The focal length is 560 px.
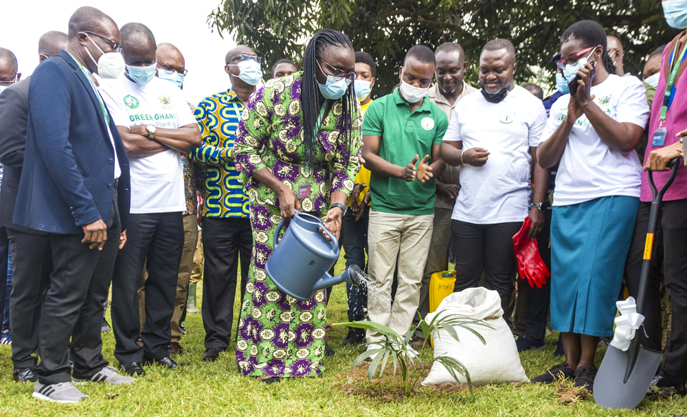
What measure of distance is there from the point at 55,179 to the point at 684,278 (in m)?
3.38

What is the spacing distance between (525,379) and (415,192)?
5.10ft

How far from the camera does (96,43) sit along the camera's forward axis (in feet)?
10.5

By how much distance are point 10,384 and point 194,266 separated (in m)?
3.01

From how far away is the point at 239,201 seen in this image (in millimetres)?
4219

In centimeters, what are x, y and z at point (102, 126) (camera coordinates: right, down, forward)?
(-140, -47, 323)

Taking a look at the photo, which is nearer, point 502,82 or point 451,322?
point 451,322

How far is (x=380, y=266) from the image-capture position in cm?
426

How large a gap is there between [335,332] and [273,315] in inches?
62.5

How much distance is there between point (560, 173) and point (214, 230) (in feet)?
8.19

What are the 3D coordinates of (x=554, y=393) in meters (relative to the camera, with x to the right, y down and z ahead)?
(1.22, 1.07, 3.21)

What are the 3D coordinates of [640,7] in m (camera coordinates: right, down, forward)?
(4.47, -3.02, 8.37)

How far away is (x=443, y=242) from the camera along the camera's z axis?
467cm

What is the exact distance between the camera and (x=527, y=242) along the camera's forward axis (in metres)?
3.93

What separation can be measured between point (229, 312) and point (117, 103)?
68.4 inches

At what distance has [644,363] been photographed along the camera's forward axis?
115 inches

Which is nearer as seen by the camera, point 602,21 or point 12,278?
point 12,278

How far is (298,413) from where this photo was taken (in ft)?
9.46

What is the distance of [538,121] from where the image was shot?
13.3 feet

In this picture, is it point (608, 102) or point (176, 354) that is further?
point (176, 354)

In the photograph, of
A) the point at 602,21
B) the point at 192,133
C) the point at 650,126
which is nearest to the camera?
the point at 650,126

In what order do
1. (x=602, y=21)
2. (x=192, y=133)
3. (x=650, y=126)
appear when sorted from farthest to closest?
(x=602, y=21), (x=192, y=133), (x=650, y=126)

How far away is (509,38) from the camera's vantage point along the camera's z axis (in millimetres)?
9867
